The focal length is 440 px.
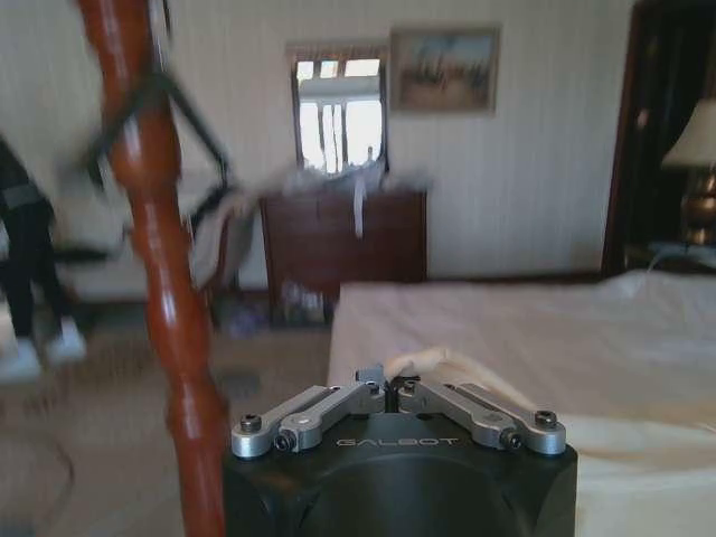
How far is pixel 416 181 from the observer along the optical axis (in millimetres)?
3038

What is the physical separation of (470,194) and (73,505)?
3.090 m

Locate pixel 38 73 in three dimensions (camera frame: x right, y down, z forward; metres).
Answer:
(-2.358, -1.468, 3.206)

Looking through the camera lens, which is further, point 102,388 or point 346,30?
point 346,30

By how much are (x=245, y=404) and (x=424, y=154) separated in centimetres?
228.8

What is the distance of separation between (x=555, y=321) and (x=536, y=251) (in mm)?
2420

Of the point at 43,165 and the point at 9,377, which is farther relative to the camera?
the point at 43,165

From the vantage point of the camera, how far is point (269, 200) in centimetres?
302.1

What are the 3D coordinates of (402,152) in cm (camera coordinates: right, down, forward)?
(32.4, -93.6, 341.5)

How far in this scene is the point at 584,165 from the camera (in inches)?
136.02

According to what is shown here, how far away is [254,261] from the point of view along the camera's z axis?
3585 millimetres

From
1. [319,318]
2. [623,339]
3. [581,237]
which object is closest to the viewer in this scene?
[623,339]

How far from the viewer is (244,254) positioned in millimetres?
3362

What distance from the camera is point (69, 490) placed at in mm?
1583

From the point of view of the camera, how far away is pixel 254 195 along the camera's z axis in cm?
297.3

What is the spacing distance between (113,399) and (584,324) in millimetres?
2129

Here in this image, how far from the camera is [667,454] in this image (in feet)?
2.566

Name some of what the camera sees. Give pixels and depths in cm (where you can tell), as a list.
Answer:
- reddish wooden stand [157, 258]: 53.2 cm
- black clothes hanger [184, 111]
